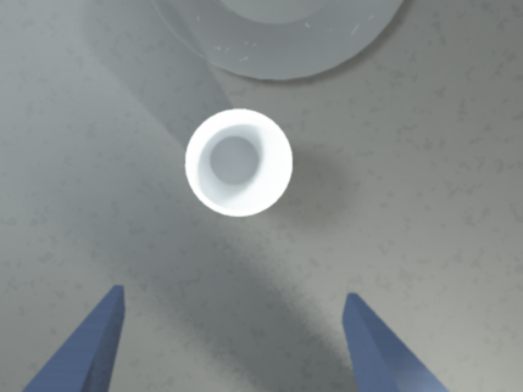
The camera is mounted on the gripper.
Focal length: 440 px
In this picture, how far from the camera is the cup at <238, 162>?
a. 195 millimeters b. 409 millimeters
b. 409 millimeters
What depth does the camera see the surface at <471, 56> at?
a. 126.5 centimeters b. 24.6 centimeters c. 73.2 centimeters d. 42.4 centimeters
d. 42.4 centimeters
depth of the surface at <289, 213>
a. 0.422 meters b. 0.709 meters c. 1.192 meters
a. 0.422 meters
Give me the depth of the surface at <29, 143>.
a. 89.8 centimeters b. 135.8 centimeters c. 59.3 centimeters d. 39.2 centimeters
d. 39.2 centimeters
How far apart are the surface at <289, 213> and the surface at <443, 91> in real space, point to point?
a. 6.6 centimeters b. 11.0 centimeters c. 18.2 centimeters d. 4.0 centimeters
c. 18.2 centimeters
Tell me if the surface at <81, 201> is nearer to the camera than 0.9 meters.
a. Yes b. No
a. Yes
